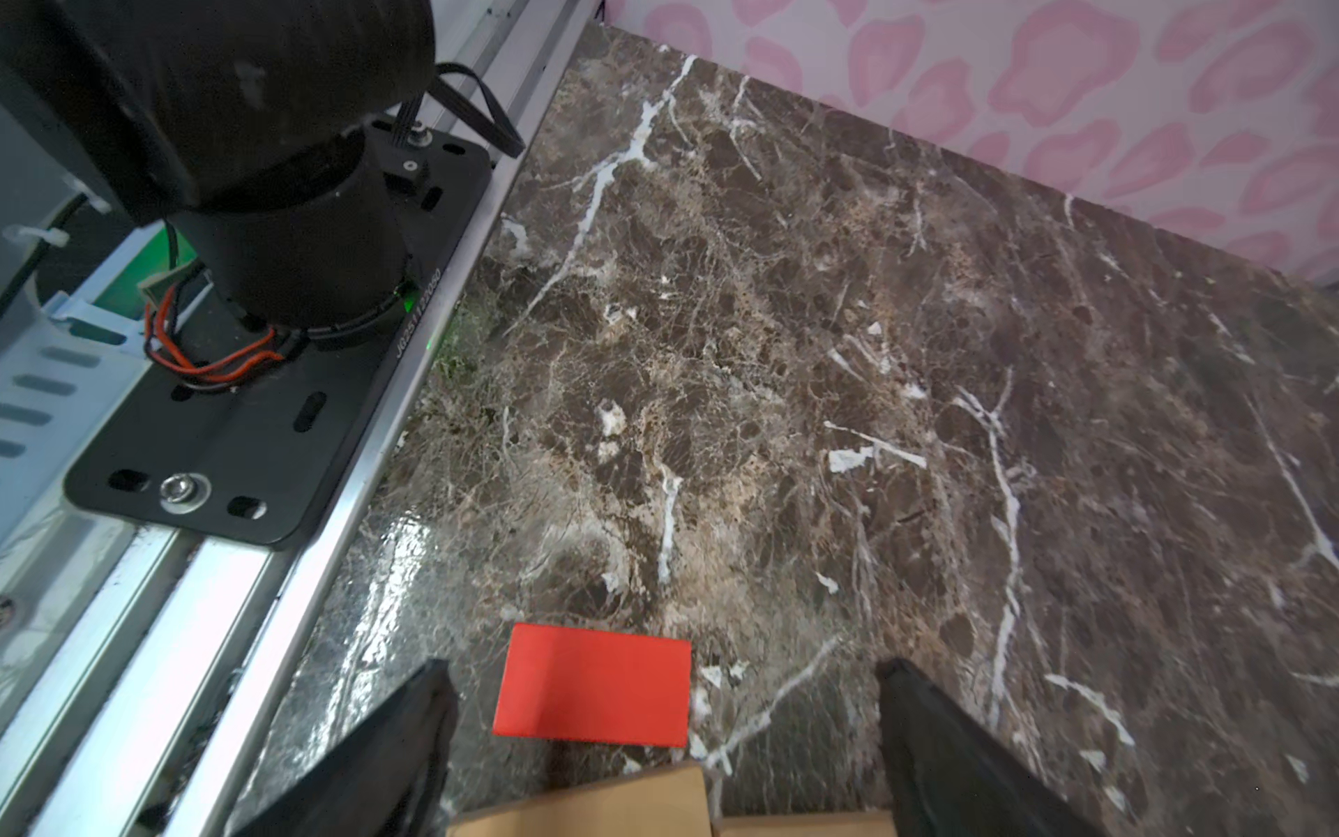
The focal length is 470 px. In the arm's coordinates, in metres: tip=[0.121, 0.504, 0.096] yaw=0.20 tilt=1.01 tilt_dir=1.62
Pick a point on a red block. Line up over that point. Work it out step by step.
Red block: at (593, 684)
Where the gripper would land: (616, 695)
Gap right in the picture ~ -0.007 m
Gap up in the picture ~ 0.004 m
Picture right, in the arm's axes = (cos(yaw), sin(yaw)) = (cos(0.20), sin(0.20)) = (0.980, 0.199)
Picture up, in the arm's axes = (-sin(yaw), cos(yaw)) = (-0.199, 0.980)
Move = gap right * picture right + gap up * picture up = -0.007 * (0.980, 0.199) + 0.004 * (-0.199, 0.980) = (-0.008, 0.003) m
Goal = tip + move = (0.121, 0.504) + (-0.008, 0.003) = (0.113, 0.507) m
Length of the move = sqrt((-0.008)**2 + 0.003**2) = 0.009 m
Lined up before moving (within 0.02 m)? 0.009 < 0.02, so yes
